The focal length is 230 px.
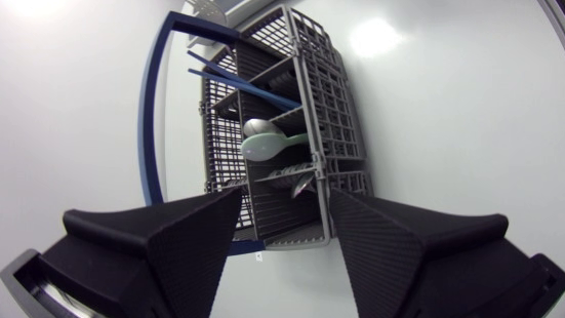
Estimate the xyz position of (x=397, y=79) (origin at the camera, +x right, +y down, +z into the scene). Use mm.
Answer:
(132, -88, 231)

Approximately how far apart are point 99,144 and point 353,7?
675mm

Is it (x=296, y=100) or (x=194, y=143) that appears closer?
(x=296, y=100)

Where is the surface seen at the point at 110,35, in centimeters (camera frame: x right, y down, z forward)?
(-57.8, -38.8, 53.0)

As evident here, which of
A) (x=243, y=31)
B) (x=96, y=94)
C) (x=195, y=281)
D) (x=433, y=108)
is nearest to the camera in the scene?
(x=195, y=281)

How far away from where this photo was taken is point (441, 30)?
189 mm

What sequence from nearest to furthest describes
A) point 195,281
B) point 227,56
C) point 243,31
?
1. point 195,281
2. point 243,31
3. point 227,56

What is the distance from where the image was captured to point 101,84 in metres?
0.51

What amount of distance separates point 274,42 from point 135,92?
1.887 feet

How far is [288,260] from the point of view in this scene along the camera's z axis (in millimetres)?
329

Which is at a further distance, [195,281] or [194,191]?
[194,191]

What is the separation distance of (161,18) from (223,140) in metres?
0.76

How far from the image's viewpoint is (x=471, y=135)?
0.18 metres

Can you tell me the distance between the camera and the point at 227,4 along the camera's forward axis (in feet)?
1.41

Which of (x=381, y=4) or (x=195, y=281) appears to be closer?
(x=195, y=281)

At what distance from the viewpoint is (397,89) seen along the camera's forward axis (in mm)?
232

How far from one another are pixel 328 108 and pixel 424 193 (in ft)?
0.46

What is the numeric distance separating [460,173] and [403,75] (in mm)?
127

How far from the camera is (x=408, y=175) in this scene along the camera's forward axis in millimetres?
225

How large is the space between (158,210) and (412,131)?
0.795 feet

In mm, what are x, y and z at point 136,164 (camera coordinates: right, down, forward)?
(-421, 26, 580)

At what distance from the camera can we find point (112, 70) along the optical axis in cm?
54.1

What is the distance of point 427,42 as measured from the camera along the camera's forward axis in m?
0.20
